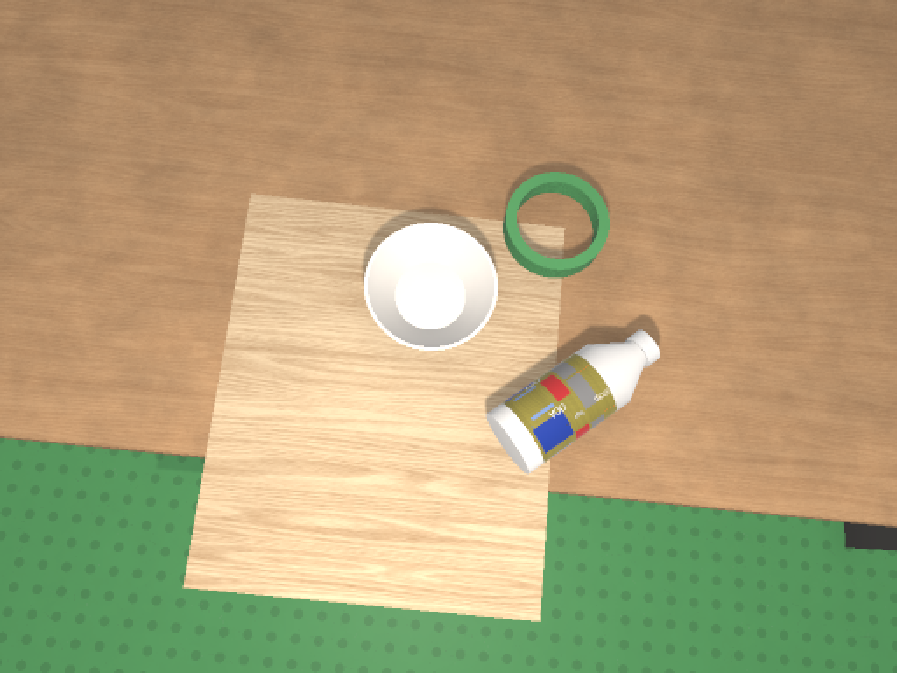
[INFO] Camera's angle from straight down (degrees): 14 deg
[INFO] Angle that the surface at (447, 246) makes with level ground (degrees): 53 deg
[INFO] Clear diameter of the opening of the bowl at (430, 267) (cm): 11.1cm
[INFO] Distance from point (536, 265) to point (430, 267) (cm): 9.8cm
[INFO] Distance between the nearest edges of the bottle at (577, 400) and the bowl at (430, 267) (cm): 6.1cm
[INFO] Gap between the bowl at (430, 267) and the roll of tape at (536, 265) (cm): 3.0cm
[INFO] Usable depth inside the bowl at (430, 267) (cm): 3.1cm
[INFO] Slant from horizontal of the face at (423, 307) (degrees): 0 deg
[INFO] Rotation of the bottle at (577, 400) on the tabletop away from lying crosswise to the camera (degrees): 35 deg
